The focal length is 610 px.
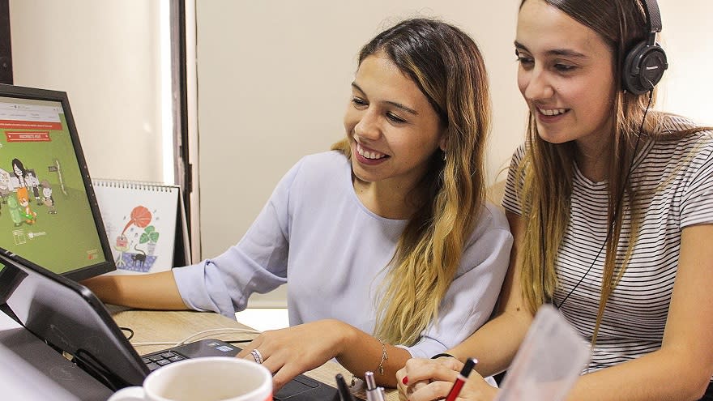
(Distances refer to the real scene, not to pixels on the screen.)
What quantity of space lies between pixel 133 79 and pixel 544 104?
1612mm

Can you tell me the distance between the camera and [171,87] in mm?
2205

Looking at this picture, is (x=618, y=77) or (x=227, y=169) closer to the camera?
(x=618, y=77)

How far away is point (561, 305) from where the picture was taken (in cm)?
113

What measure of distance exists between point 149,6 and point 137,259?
1265 millimetres

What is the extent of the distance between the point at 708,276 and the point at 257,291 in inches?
31.4

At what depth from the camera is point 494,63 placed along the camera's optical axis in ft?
6.53

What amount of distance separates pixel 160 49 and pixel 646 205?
1.75 metres

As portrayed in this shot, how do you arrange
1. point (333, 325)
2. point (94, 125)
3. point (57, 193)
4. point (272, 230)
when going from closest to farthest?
1. point (333, 325)
2. point (57, 193)
3. point (272, 230)
4. point (94, 125)

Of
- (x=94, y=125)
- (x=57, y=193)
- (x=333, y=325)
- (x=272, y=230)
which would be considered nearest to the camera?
(x=333, y=325)

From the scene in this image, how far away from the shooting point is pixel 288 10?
2.03m

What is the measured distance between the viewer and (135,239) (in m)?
1.20

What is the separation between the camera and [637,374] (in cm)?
84

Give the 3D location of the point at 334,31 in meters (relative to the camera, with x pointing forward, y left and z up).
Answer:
(2.05, 0.07, 0.56)

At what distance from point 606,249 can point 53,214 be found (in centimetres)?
93

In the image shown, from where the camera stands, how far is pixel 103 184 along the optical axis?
122 centimetres

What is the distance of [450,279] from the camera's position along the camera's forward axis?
1.04 m

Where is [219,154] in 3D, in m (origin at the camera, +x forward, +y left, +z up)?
(2.11, 0.47, 0.16)

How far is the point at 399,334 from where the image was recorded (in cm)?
105

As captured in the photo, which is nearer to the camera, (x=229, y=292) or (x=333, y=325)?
(x=333, y=325)

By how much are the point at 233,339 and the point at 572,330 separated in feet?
2.55

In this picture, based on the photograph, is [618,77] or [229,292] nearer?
[618,77]

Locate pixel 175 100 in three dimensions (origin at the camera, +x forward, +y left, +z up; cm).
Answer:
(219, 65, 36)
